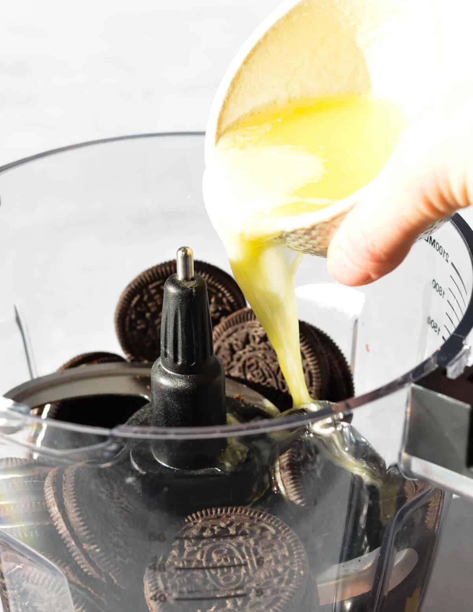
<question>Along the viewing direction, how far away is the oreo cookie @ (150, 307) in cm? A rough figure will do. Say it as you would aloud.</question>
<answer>Forty-four centimetres</answer>
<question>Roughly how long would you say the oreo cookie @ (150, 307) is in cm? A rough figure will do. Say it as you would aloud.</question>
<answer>Five centimetres</answer>
